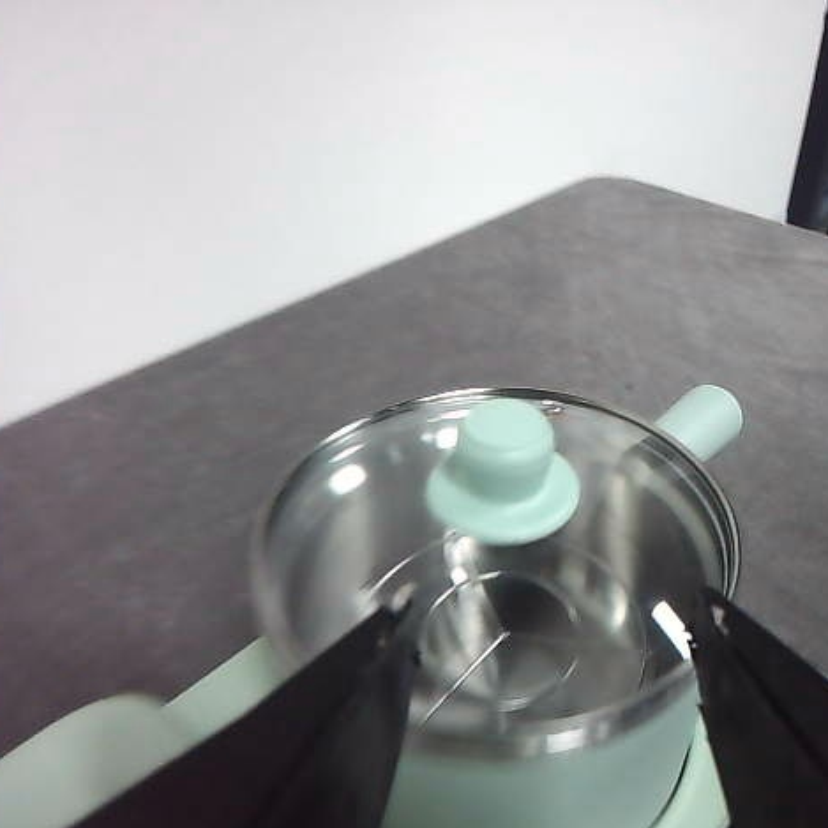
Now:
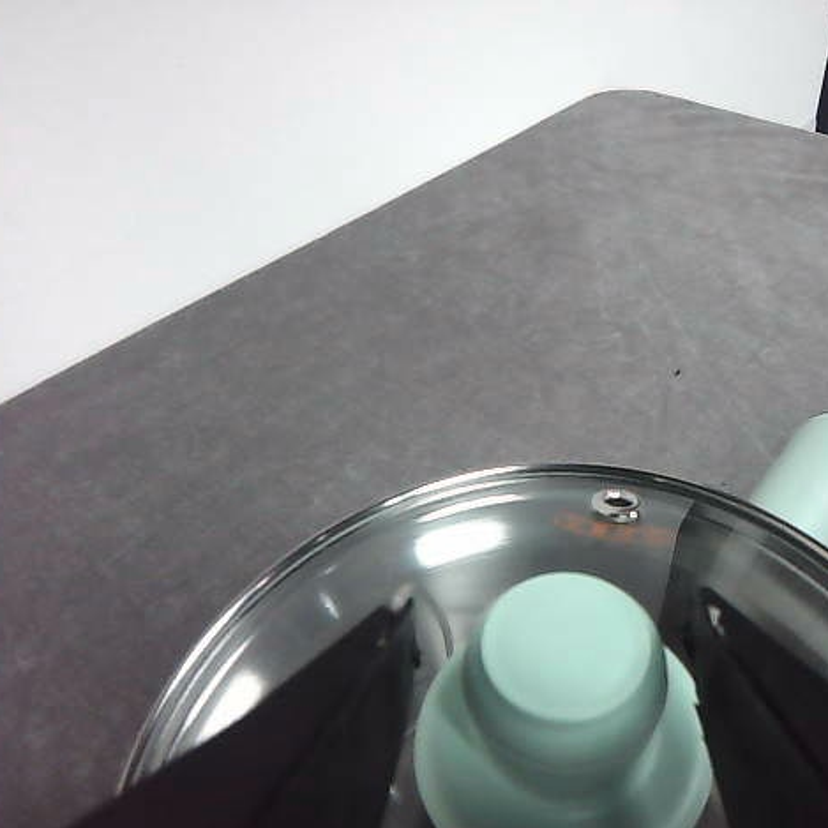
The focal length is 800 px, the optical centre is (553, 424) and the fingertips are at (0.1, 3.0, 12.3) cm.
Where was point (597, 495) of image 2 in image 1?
[539, 402]
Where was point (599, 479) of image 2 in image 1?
[542, 397]
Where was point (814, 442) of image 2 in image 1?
[692, 399]
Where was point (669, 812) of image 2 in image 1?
[550, 516]
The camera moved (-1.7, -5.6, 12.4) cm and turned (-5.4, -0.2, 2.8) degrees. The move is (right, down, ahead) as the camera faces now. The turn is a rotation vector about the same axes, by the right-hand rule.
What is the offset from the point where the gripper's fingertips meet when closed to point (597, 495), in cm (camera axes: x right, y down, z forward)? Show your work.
Match in image 1: (539, 402)
Lens distortion: small
Corrected for the turn = (539, 402) rotated by (5.4, 0.2, -2.8) degrees = (539, 327)
Shift in y = 327 - 495 = -168 px
Pixels from centre = 327 - 424 = -97 px
Depth = (focal length * move down - pixels from centre * move ahead) / shift = (800 * (-5.6) - (-97) * 12.4) / (-168) = (-4480 - (-1202.8)) / (-168) = -3277.2 / (-168) = 19.5 cm
Right of the camera = (x - centre x) * depth / focal length = (597 - 553) * 19.5 / 800 = 1.1 cm
Down from the camera = (y - centre y) * depth / focal length = (495 - 424) * 19.5 / 800 = 1.7 cm
Offset = (right, down, depth) - fingertips = (1.1, 1.7, 19.5) - (0.1, 3.0, 12.3) = (1.0, -1.3, 7.2) cm
Is that point where the fingertips would close? no
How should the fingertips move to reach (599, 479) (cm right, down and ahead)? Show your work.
Match in image 1: (542, 397)
Lens distortion: small
Corrected for the turn = (542, 397) rotated by (5.4, 0.2, -2.8) degrees = (542, 322)
Shift in y = 322 - 479 = -157 px
Pixels from centre = 322 - 424 = -102 px
Depth = (focal length * move down - pixels from centre * move ahead) / shift = (800 * (-5.6) - (-102) * 12.4) / (-157) = (-4480 - (-1264.8)) / (-157) = -3215.2 / (-157) = 20.5 cm
Right of the camera = (x - centre x) * depth / focal length = (599 - 553) * 20.5 / 800 = 1.2 cm
Down from the camera = (y - centre y) * depth / focal length = (479 - 424) * 20.5 / 800 = 1.4 cm
Offset = (right, down, depth) - fingertips = (1.2, 1.4, 20.5) - (0.1, 3.0, 12.3) = (1.1, -1.6, 8.2) cm
Is that point where the fingertips would close? no
